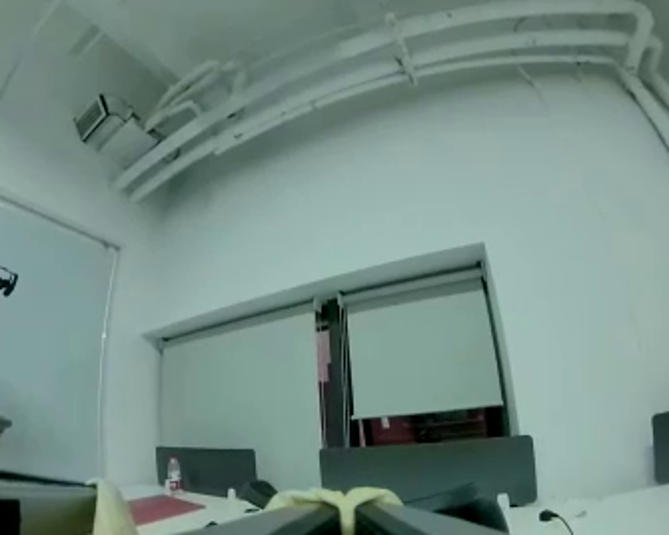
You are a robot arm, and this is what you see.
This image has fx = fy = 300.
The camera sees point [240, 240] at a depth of 1.80 m.
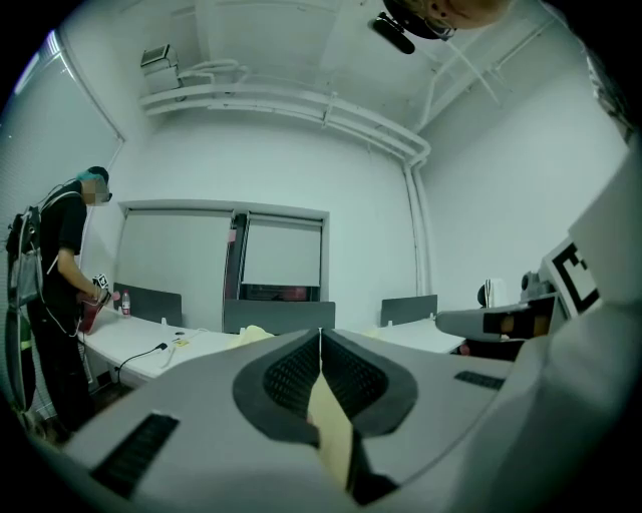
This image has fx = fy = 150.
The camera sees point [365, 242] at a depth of 1.36 m.
